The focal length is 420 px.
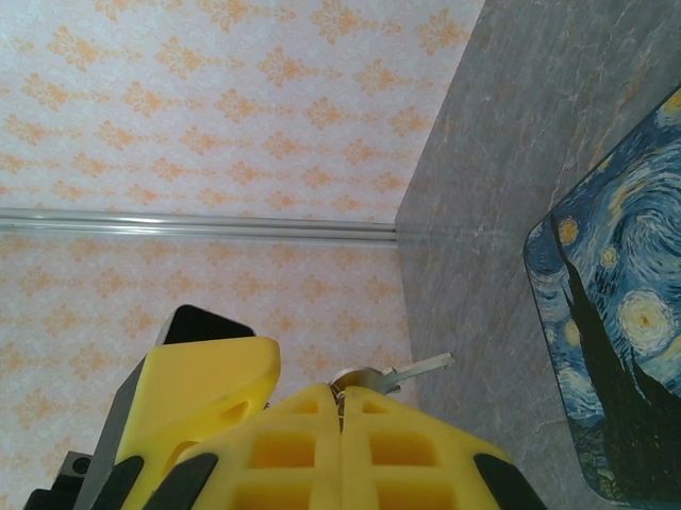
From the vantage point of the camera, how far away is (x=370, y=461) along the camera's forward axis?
63 millimetres

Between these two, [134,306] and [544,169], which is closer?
[544,169]

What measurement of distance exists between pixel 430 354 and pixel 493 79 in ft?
1.192

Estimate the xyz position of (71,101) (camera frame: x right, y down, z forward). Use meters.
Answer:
(-0.373, -0.205, 0.563)

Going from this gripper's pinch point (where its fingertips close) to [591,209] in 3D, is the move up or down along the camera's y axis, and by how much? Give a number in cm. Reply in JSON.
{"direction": "up", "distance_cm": 5.3}

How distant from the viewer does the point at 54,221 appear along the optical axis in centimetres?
76.5

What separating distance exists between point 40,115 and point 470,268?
62.0 centimetres

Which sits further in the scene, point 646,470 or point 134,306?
point 134,306

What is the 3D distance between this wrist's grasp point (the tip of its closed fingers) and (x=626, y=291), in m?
0.129

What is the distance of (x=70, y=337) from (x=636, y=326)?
79.4 cm

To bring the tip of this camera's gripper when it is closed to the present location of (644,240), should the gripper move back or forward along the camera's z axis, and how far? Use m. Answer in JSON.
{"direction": "forward", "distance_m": 0.059}

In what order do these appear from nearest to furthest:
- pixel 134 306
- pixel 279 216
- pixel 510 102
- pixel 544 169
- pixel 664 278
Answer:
pixel 664 278
pixel 544 169
pixel 510 102
pixel 134 306
pixel 279 216

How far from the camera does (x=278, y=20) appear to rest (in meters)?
0.476

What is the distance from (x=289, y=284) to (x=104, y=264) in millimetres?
343

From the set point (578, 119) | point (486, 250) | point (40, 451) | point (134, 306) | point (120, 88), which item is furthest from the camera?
point (134, 306)

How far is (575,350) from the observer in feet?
0.617

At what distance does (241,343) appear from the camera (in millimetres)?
108

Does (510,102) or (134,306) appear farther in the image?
(134,306)

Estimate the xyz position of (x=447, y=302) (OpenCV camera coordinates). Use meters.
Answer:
(0.131, 0.065, 0.531)

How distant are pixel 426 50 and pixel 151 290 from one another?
0.603 m

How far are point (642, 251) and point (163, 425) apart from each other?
6.59 inches

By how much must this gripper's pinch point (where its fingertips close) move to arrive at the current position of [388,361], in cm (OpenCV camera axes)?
(7.9, 16.2, 65.1)

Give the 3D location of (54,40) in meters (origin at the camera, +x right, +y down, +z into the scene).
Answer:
(-0.343, -0.249, 0.487)

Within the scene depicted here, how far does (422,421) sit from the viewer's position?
74 millimetres

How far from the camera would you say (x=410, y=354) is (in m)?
0.755

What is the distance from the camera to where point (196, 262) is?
790 millimetres

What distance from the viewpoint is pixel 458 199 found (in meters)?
0.506
